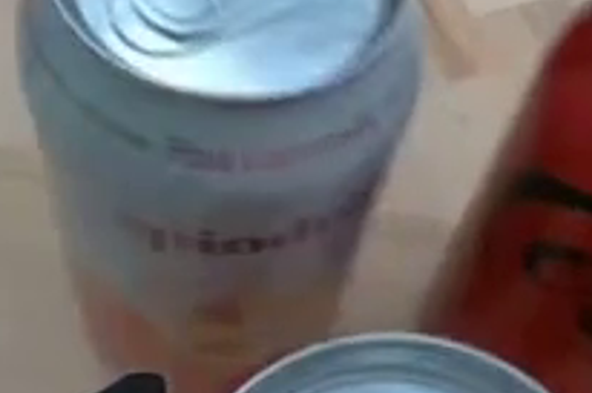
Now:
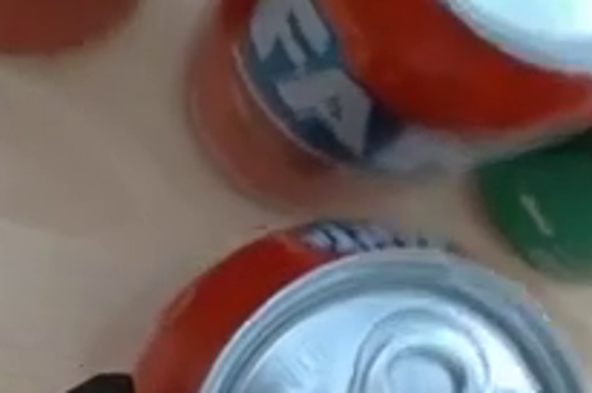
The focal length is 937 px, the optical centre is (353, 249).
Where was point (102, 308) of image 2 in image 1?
out of view
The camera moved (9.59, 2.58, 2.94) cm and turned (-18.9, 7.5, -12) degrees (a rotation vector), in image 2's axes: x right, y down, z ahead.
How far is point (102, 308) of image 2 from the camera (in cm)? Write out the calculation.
Same point in image 1: out of view, so can't triangulate
Depth ≈ 21.8 cm
